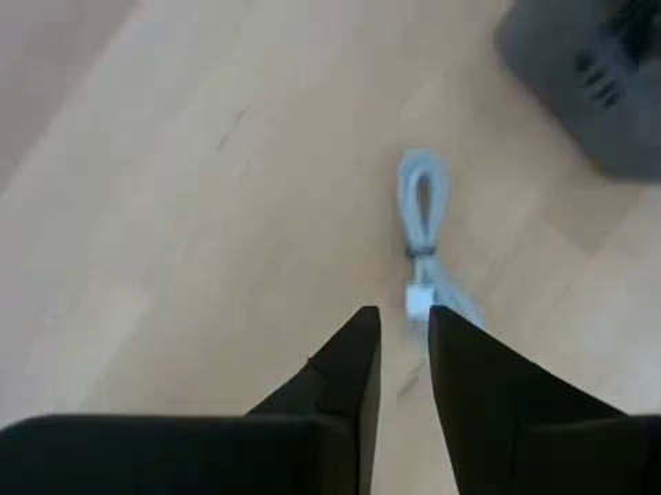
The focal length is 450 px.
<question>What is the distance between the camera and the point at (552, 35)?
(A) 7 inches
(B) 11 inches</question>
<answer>A</answer>
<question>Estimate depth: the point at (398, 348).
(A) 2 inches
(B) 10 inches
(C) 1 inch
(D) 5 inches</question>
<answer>B</answer>
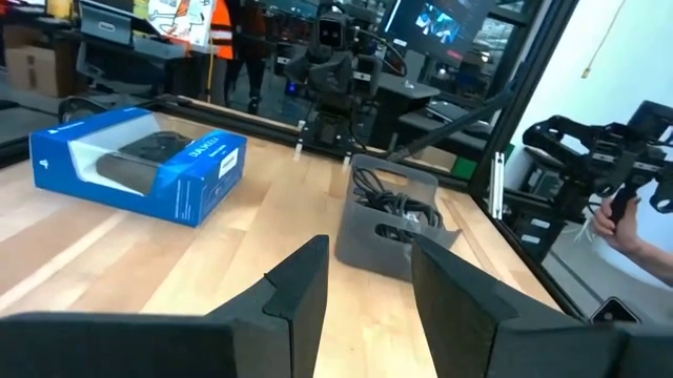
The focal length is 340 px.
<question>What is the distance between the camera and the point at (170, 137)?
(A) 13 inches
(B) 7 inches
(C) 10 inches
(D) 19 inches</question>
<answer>D</answer>
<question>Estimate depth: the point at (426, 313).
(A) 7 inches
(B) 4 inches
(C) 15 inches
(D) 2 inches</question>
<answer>B</answer>
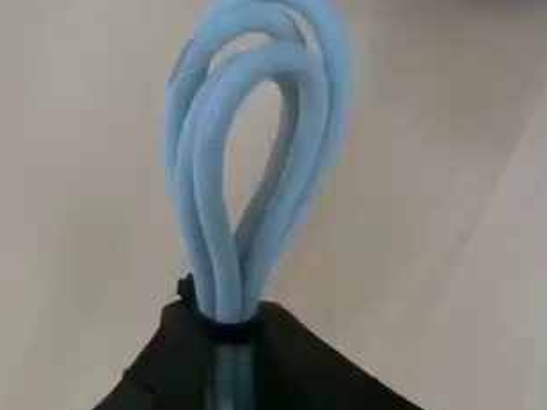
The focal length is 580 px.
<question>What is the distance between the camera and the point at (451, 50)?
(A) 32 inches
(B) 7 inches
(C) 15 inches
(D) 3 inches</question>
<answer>B</answer>
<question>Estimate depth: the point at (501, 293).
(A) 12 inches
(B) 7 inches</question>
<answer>B</answer>
